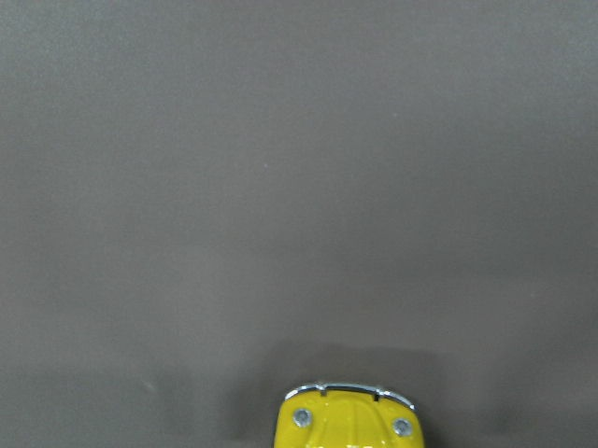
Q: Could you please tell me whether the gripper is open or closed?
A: The gripper can't be seen in this photo, so I can't tell whether it is open or closed.
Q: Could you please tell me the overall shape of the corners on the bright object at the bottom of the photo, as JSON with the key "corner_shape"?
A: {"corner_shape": "rounded"}
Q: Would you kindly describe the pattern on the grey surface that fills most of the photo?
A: Plain, with a few tiny specks
Q: Find the depth of the car at (348, 423). In cm, please. Just the number.
A: 14.4
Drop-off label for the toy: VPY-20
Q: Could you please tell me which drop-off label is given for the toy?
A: VPY-20
Q: Quick one: depth of the spot at pixel (434, 306)? In cm, please. Just the number.
A: 16.1
